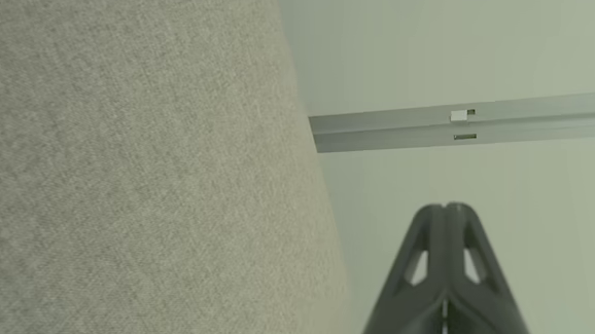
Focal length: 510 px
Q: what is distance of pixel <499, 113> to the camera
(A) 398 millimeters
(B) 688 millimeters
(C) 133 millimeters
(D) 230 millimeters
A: (B)
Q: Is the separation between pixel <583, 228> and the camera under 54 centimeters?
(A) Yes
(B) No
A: (B)
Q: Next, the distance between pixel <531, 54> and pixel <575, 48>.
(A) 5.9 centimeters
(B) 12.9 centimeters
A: (A)
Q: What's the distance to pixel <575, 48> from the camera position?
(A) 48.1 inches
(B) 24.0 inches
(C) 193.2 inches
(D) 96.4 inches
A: (B)
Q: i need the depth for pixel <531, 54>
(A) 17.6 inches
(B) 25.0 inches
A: (B)
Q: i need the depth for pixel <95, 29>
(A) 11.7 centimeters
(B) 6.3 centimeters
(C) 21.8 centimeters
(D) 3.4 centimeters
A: (C)
